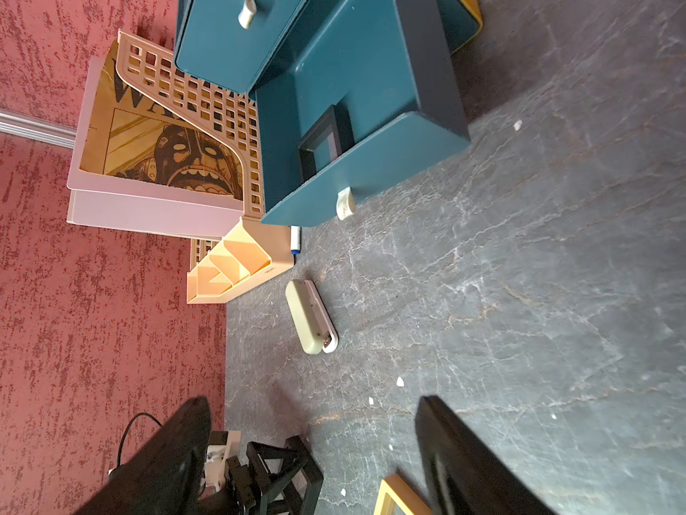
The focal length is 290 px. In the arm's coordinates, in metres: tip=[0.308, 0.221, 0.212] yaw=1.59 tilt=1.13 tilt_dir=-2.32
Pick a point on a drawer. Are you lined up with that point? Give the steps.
Drawer: pixel (224, 53)
Going straight down, the gripper lands at: (551, 366)
Error right in the picture ~ -0.155 m
Error up in the picture ~ 0.256 m
Picture right, in the arm's axes = (cos(yaw), sin(yaw)) = (cos(1.59), sin(1.59)) = (-0.019, 1.000)
Picture up, in the arm's axes = (-sin(yaw), cos(yaw)) = (-1.000, -0.019)
Move = error right * picture right + error up * picture up = -0.155 * (-0.019, 1.000) + 0.256 * (-1.000, -0.019) = (-0.253, -0.160) m
New position = tip + move = (0.308, 0.221) + (-0.253, -0.160) = (0.055, 0.061) m
Length of the move = sqrt((-0.253)**2 + (-0.160)**2) = 0.299 m
Lined up (within 0.02 m)? 0.299 >= 0.02, so no
